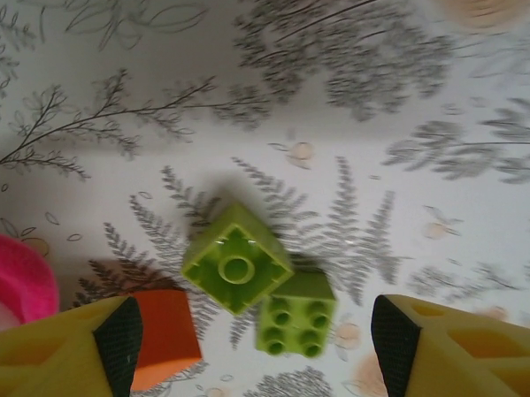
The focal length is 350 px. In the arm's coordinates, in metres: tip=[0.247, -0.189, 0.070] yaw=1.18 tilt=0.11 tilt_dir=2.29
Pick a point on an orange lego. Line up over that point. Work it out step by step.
Orange lego: pixel (163, 337)
Spot straight below the gripper: (249, 236)
Error right in the picture: about -0.036 m
Error up in the picture: about -0.041 m
Picture right, in the arm's axes = (cos(yaw), sin(yaw)) = (cos(1.18), sin(1.18)) = (0.381, 0.925)
Picture up, in the arm's axes = (-sin(yaw), cos(yaw)) = (-0.925, 0.381)
Move = error right * picture right + error up * picture up = -0.036 * (0.381, 0.925) + (-0.041) * (-0.925, 0.381) = (0.024, -0.049) m
New position = tip + move = (0.247, -0.189) + (0.024, -0.049) = (0.271, -0.238) m
Length of the move = sqrt(0.024^2 + (-0.049)^2) = 0.055 m
Lined up to begin with (within 0.02 m)? 0.055 >= 0.02, so no
